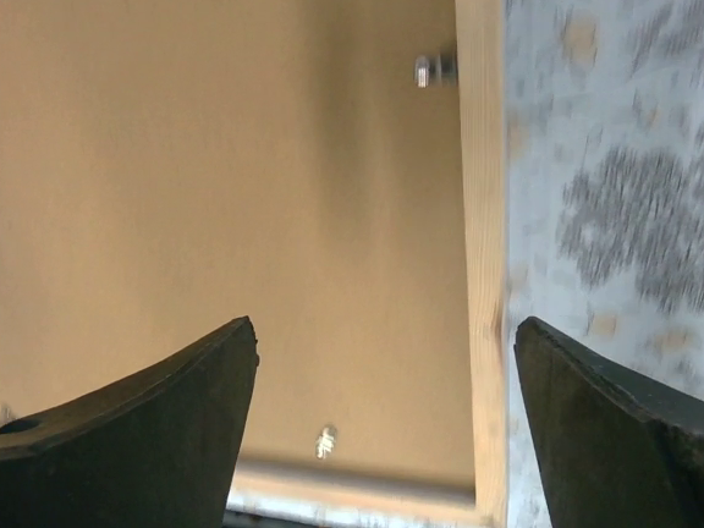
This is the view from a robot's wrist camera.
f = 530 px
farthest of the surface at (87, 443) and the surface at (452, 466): the surface at (452, 466)
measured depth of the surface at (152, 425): 3.4 inches
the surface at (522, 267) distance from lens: 8.8 inches
